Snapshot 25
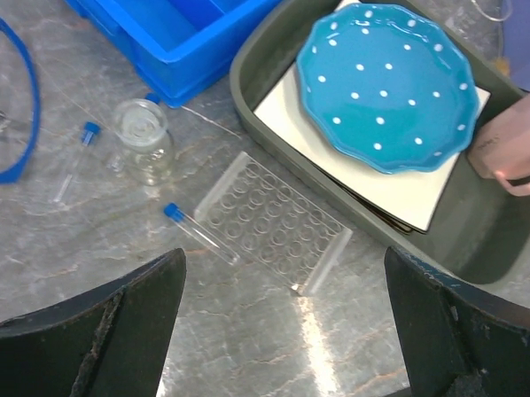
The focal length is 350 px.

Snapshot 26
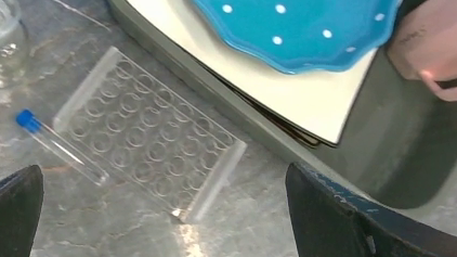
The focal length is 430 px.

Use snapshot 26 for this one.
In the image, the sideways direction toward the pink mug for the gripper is right.
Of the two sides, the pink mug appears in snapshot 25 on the right.
